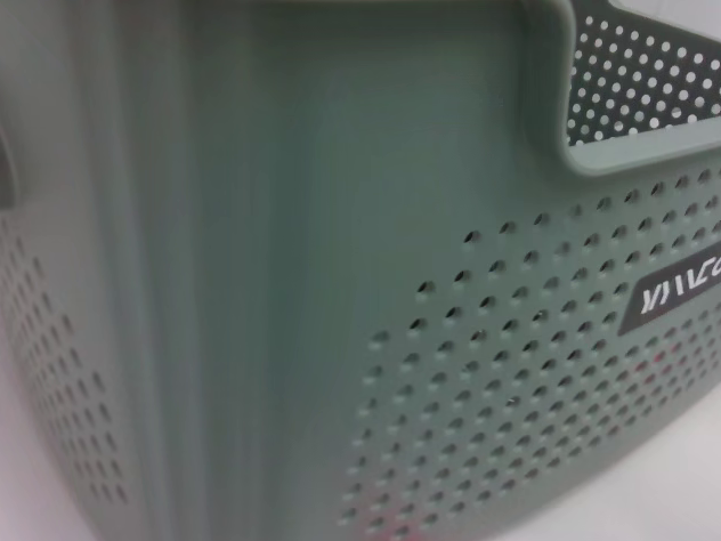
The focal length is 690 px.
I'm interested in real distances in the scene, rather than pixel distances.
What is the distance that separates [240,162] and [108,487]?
0.398ft

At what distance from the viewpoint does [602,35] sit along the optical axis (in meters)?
0.416

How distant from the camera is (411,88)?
0.119 metres

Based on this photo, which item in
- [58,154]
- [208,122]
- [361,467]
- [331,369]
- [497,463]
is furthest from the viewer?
[497,463]

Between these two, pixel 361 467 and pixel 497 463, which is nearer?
pixel 361 467

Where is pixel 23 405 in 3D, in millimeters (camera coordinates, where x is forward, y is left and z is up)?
(272, 131, -53)

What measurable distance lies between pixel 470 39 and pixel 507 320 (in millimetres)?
77

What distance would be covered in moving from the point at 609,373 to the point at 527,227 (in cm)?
8.7

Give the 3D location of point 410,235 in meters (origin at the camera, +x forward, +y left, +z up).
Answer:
(0.138, -0.010, 0.007)

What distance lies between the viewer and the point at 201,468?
15.4 cm

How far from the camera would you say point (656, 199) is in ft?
0.589

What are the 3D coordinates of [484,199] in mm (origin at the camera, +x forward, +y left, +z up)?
(144, -26, 15)

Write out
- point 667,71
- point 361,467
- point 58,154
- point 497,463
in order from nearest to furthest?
point 58,154, point 361,467, point 497,463, point 667,71

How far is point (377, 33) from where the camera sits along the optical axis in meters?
0.109

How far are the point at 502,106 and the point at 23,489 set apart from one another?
0.707ft

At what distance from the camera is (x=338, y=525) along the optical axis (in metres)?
0.185

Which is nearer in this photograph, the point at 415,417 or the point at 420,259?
the point at 420,259

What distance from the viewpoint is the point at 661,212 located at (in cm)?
18.4

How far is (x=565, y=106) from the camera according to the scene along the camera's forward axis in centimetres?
12.7

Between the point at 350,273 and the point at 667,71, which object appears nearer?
the point at 350,273

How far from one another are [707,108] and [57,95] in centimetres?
36.0

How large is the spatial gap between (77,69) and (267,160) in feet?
0.106

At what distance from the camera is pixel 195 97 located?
104mm
